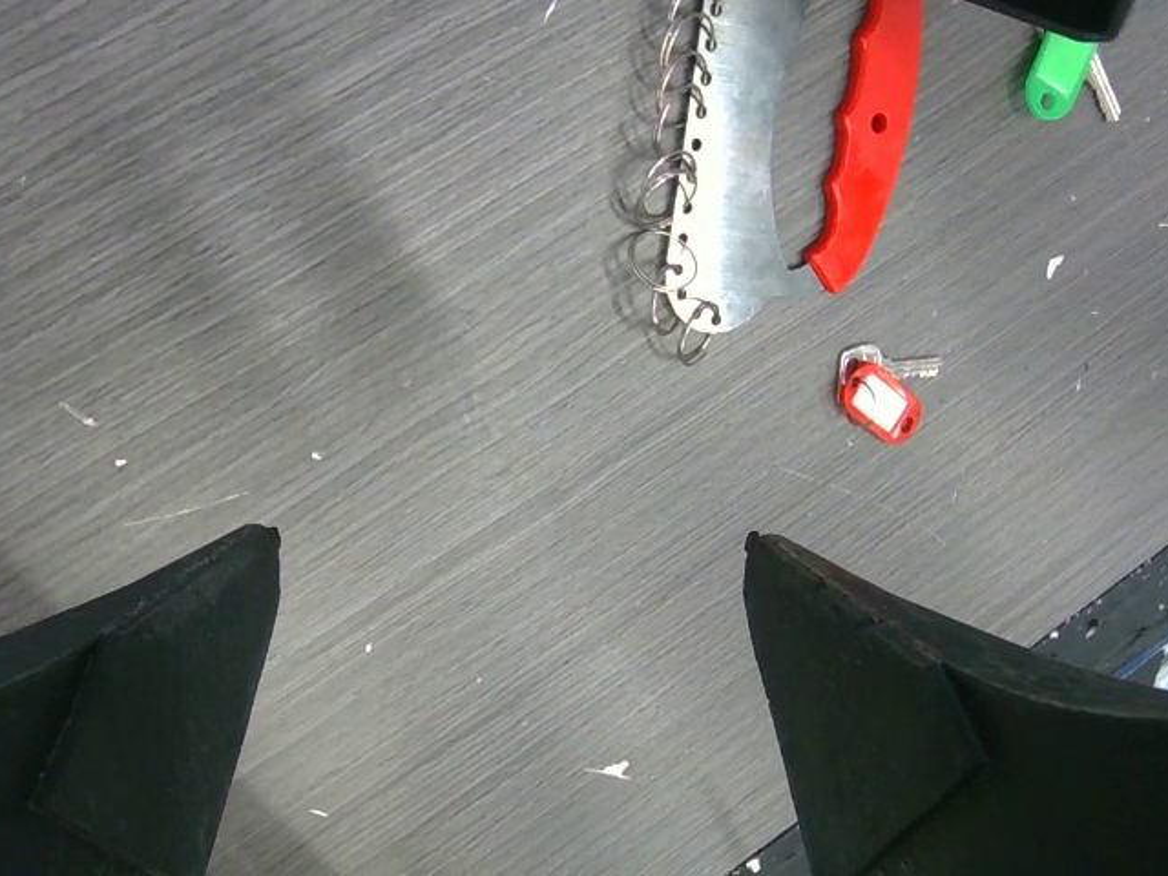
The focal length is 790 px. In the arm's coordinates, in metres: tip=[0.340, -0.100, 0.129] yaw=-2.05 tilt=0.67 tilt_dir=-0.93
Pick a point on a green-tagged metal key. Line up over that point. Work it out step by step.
Green-tagged metal key: at (1066, 64)
Spot straight below the gripper: (399, 406)
Offset right in the image: about 0.249 m
Offset up in the image: about 0.113 m
Image right, in the arm's axes = (cos(yaw), sin(yaw)) = (cos(-2.05), sin(-2.05)) = (-0.461, -0.887)
Image up, in the arm's axes = (-sin(yaw), cos(yaw)) = (0.887, -0.461)
Move = offset right * image right + offset up * image up = 0.249 * (-0.461, -0.887) + 0.113 * (0.887, -0.461) = (-0.015, -0.273) m
Target = tip + move = (0.340, -0.100) + (-0.015, -0.273) = (0.325, -0.373) m
Distance to move = sqrt((-0.015)^2 + (-0.273)^2) = 0.273 m
Lined up before the move (within 0.02 m)? 0.273 >= 0.02, so no
